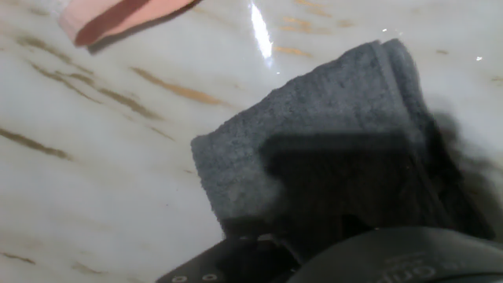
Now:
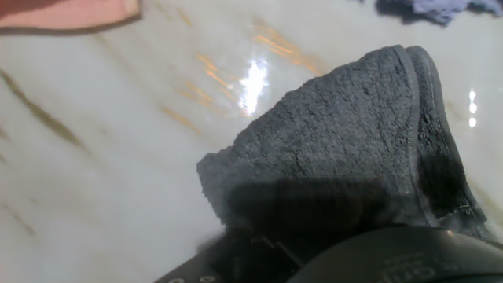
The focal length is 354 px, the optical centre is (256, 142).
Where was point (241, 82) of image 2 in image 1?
out of view
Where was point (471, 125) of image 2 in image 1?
out of view
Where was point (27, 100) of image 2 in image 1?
[167, 83]
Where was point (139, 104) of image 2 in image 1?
[256, 50]
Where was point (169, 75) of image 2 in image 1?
[272, 16]
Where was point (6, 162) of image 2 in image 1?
[172, 138]
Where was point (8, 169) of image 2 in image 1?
[175, 143]
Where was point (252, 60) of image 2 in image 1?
out of view
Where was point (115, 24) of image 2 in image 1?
out of view
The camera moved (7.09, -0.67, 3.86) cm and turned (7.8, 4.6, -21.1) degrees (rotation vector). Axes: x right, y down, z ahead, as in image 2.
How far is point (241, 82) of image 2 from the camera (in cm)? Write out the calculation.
Same point in image 1: out of view, so can't triangulate
Depth by eye ~ 22.4 cm
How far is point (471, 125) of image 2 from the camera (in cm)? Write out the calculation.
Same point in image 1: out of view, so can't triangulate
Depth by eye ~ 22.7 cm
